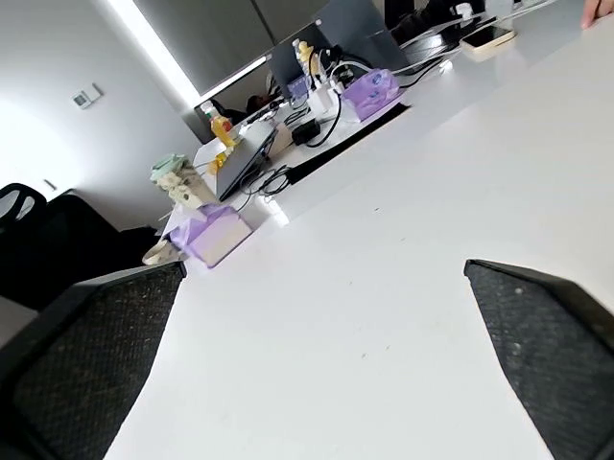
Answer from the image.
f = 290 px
From the camera, how far is the spot at pixel 148,345?
Answer:
About 76 millimetres.
Tell me how far into the scene the spot at pixel 183,207 sits, measured from the camera.
Answer:
About 593 millimetres.
Tell me which of the spot at pixel 404,251 and the spot at pixel 252,199 is more distant from the lens.
Answer:
The spot at pixel 252,199.
I'm trying to tell which is farther from the camera, the spot at pixel 300,167 or the spot at pixel 143,346.
Answer:
The spot at pixel 300,167.
